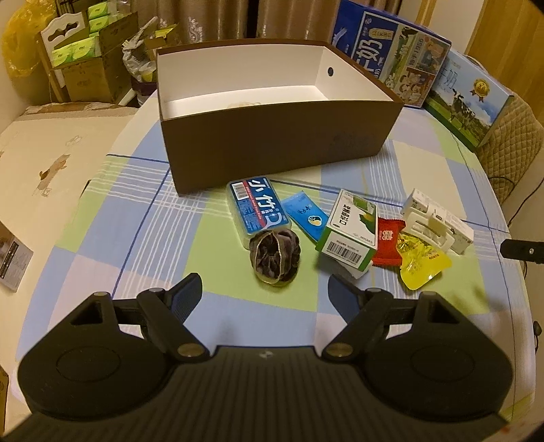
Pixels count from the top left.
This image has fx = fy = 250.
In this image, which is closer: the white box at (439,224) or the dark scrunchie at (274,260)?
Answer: The dark scrunchie.
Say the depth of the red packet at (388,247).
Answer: ~0.278m.
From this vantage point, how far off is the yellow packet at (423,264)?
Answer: ~0.265m.
